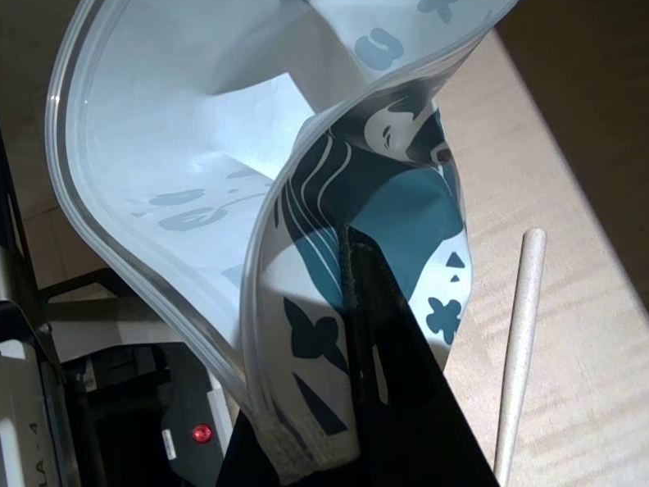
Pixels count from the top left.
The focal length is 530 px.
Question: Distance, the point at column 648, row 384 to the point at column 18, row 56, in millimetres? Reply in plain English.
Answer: As the crow flies, the point at column 648, row 384 to the point at column 18, row 56 is 1455 millimeters.

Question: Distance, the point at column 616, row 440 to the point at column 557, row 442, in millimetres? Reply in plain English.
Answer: As the crow flies, the point at column 616, row 440 to the point at column 557, row 442 is 26 millimeters.

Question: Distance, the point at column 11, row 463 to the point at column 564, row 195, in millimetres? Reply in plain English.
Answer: As the crow flies, the point at column 11, row 463 to the point at column 564, row 195 is 389 millimeters.

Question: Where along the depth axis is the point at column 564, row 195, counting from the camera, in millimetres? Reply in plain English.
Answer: From the viewpoint of this photo, the point at column 564, row 195 is 286 millimeters away.

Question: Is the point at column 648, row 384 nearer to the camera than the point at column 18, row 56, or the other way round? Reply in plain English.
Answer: Out of the point at column 18, row 56 and the point at column 648, row 384, closest to the camera is the point at column 648, row 384.

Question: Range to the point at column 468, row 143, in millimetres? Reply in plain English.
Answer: From where the picture was taken, the point at column 468, row 143 is about 296 millimeters away.

